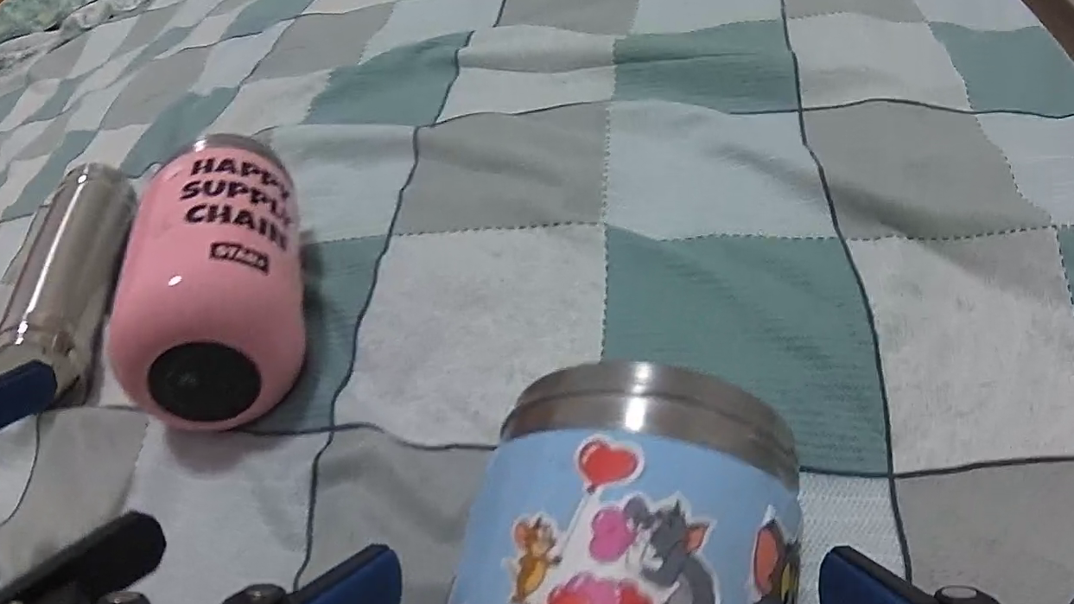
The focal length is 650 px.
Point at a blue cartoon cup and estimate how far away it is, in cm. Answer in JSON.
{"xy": [627, 581], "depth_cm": 11.1}
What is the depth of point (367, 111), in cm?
32.6
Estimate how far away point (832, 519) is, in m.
0.189
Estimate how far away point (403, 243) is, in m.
0.263
